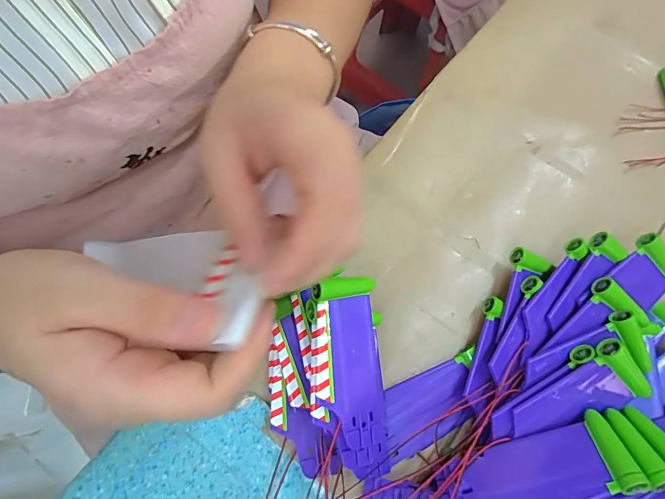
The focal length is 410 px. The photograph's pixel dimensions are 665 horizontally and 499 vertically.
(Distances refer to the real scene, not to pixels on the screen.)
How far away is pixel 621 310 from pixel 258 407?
0.21 m

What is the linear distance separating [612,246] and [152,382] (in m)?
0.26

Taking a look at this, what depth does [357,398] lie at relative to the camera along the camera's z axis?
22.2cm

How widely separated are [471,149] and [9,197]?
0.972ft

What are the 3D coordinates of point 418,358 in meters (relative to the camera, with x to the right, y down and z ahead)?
(0.055, 0.070, 0.265)

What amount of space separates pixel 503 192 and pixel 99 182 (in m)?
0.27

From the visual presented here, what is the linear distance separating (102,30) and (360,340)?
20.3 cm

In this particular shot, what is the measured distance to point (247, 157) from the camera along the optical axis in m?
0.18

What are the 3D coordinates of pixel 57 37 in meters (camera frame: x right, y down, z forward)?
(-0.127, -0.098, 0.191)

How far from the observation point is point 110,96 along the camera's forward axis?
0.20 metres

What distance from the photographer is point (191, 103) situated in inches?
9.48

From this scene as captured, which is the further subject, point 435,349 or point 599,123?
point 599,123

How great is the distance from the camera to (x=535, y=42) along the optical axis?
13.96 inches

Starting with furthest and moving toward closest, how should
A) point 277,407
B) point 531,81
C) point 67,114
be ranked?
point 531,81, point 277,407, point 67,114

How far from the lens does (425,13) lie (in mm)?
827

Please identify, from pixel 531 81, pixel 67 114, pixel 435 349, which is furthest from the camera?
pixel 531 81

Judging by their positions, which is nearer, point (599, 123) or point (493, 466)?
point (493, 466)

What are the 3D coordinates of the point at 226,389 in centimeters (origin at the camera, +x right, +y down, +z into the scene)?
(-3.9, 5.1, 15.1)

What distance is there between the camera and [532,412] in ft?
0.72

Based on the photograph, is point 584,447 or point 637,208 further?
point 637,208

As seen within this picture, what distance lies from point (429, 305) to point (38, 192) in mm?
236

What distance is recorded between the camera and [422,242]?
11.28 inches

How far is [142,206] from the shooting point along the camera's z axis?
0.29 meters
